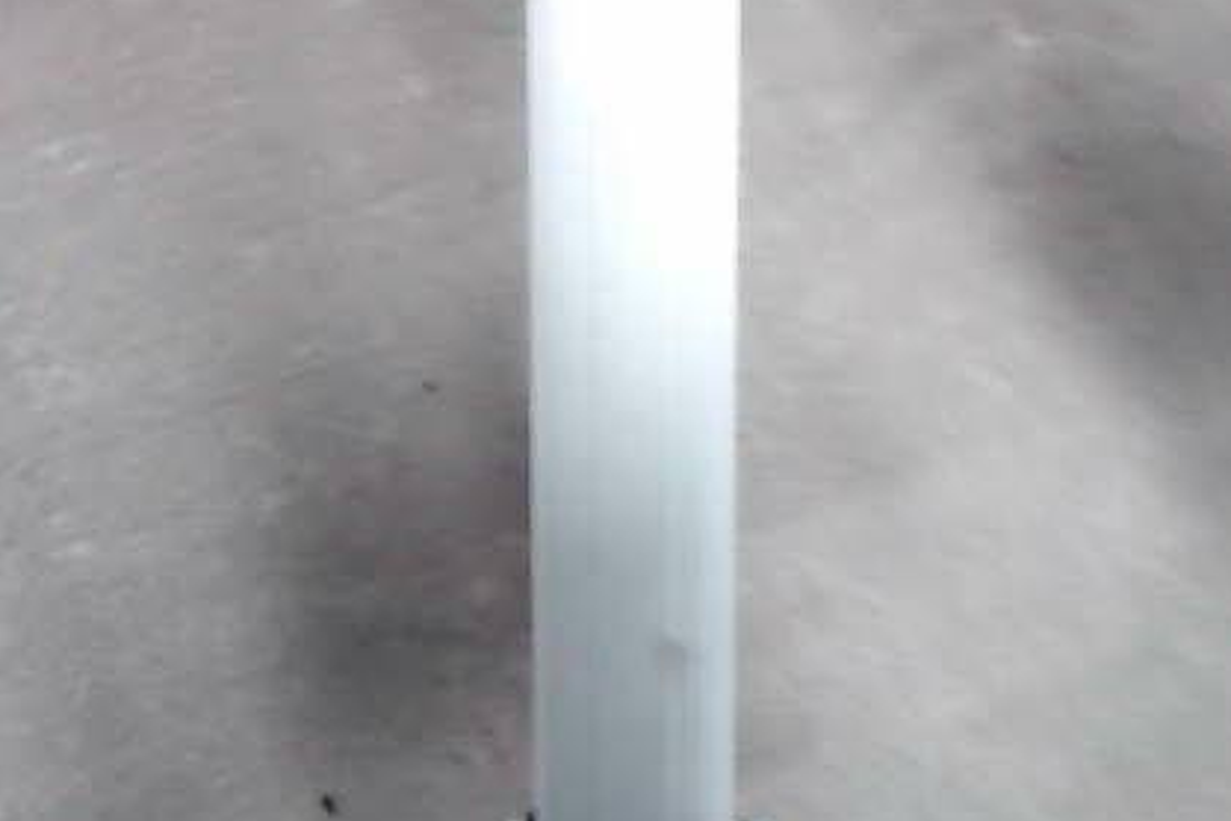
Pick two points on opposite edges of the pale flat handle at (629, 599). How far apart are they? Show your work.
Actual size ~ 1.7 cm
Edge pixels: (532, 599), (733, 599)
Apparent size = 733 - 532 = 201 px
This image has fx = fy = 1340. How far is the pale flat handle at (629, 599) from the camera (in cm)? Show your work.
Depth = focal length * actual size / apparent size = 1340 * 1.7 / 201 = 11.3 cm
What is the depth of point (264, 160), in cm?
39.9
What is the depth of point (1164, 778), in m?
0.352
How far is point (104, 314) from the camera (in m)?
0.376
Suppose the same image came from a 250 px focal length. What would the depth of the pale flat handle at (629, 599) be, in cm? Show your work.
Depth = focal length * actual size / apparent size = 250 * 1.7 / 201 = 2.1 cm
